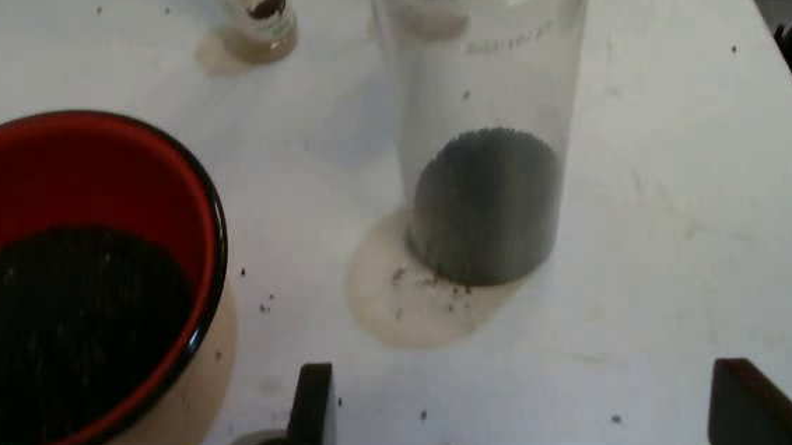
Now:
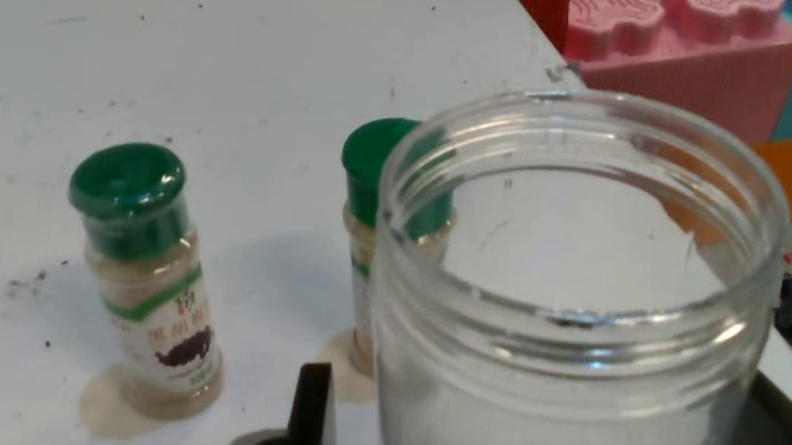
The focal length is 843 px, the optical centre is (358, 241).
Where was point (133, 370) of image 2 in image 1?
[232, 27]
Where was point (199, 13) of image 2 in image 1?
out of view
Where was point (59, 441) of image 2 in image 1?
[183, 78]
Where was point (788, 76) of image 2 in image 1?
out of view
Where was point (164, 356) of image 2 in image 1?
[252, 11]
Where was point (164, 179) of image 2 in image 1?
out of view
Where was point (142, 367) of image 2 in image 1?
[237, 22]
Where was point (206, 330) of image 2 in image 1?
out of view
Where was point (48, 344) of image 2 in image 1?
[167, 11]
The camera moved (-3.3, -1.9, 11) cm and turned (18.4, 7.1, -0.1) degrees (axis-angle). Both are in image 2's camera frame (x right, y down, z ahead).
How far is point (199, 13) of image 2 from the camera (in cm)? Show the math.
Match in image 1: out of view, so can't triangulate
Estimated depth ≈ 57.2 cm
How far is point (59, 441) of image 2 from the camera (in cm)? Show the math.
Match in image 1: (183, 78)
Lens distortion: small
Corrected for the turn = (183, 78) rotated by (-18.4, -7.1, 0.1) degrees = (72, 350)
Shift in y = 350 − 441 = -91 px
Pixels from centre = 350 − 241 = 109 px
Depth = (focal length × move down − pixels from centre × move ahead) / shift = (843 × (-1.9) − 109 × 11) / (-91) = (-1601.7 − 1199) / (-91) = -2800.7 / (-91) = 30.8 cm
